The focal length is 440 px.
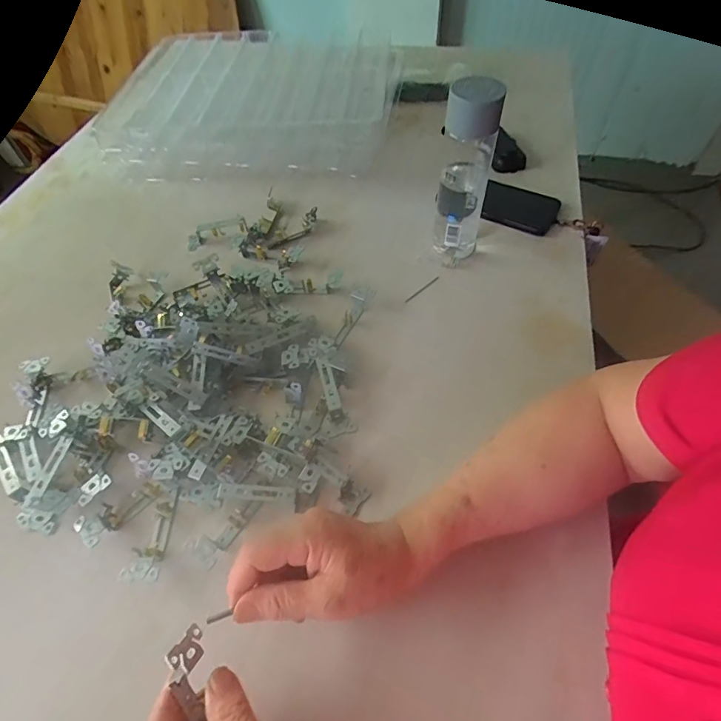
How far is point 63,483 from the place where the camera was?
426 millimetres

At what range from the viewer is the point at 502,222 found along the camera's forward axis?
61.4cm

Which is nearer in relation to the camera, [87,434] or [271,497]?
[271,497]

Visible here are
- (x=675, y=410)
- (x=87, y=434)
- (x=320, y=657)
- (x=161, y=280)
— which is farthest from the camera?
(x=161, y=280)

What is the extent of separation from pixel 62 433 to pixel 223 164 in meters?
0.466

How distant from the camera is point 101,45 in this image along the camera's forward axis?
1.736 metres

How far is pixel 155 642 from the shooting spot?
0.363m

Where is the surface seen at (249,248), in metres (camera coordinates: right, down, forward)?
(-0.157, -0.160, 0.620)

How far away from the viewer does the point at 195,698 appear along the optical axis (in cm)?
29.2

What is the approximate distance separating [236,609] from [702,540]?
0.923 ft

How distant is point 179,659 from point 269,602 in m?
0.062

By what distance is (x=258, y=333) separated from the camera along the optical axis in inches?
19.20

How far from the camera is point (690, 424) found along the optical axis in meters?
0.277

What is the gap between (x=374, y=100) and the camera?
2.164 feet

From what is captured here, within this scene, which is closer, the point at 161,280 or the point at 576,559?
the point at 576,559

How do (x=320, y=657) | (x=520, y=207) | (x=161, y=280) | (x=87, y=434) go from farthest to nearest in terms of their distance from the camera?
1. (x=520, y=207)
2. (x=161, y=280)
3. (x=87, y=434)
4. (x=320, y=657)

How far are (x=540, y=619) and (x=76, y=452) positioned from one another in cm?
45.9

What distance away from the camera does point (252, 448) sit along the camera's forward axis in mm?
433

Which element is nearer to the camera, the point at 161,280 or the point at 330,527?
the point at 330,527

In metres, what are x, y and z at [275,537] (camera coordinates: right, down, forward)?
(-0.060, 0.124, 0.306)

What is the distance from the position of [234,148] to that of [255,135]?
44 millimetres

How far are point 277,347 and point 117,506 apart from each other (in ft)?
0.714

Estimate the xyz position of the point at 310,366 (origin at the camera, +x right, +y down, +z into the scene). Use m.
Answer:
(-0.054, 0.007, 0.474)
